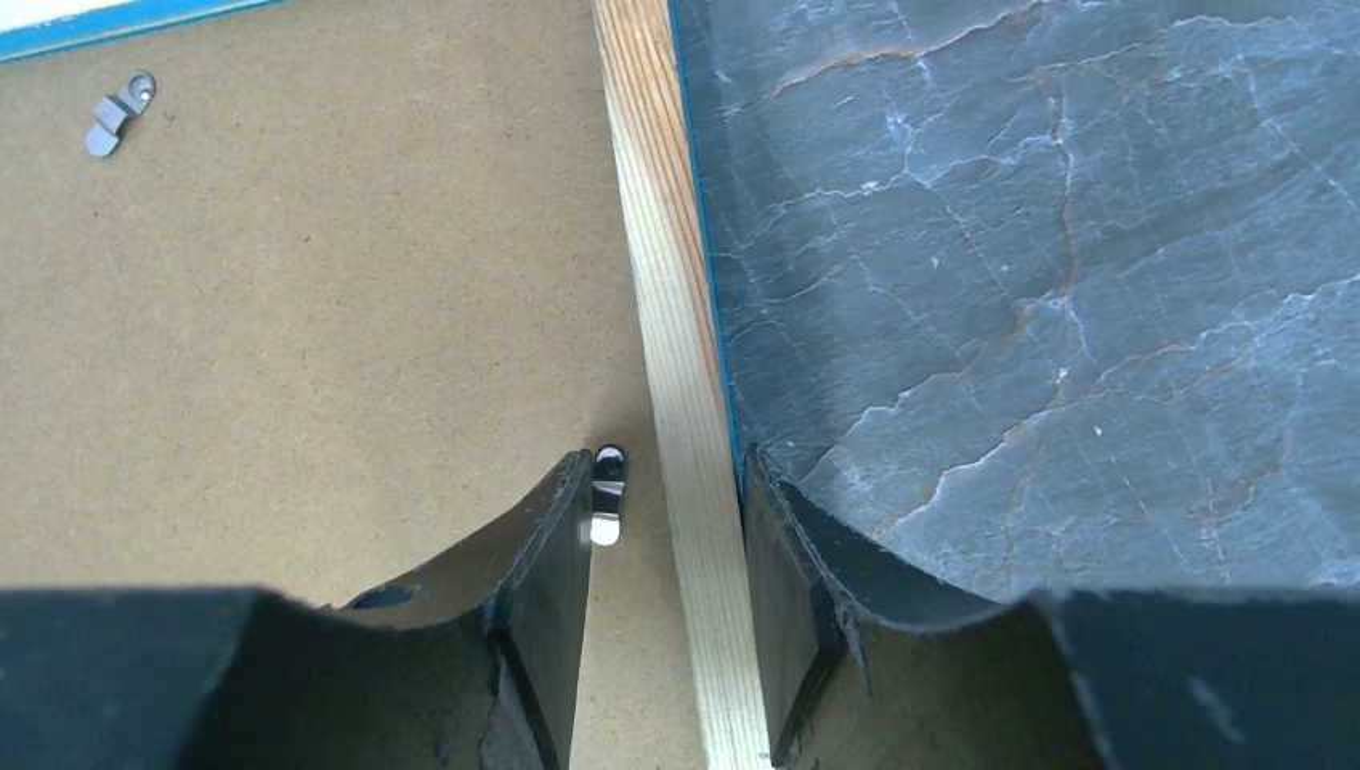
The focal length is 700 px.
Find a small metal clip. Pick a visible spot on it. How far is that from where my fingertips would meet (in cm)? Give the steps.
Where the fingertips would meet: pixel (669, 465), depth: about 15.0 cm
Small metal clip: pixel (125, 105), depth: about 17.3 cm
Forward = object depth - fingertip depth = 17.3 - 15.0 = 2.3 cm
Right of the fingertips: about -13.7 cm
Down from the fingertips: about -8.8 cm
Distance = sqrt(forward^2 + right^2 + down^2) = sqrt(2.3^2 + (-13.7)^2 + (-8.8)^2) = 16.4 cm
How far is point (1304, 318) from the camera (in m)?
0.14
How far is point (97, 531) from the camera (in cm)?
17.9
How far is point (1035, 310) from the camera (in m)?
0.15
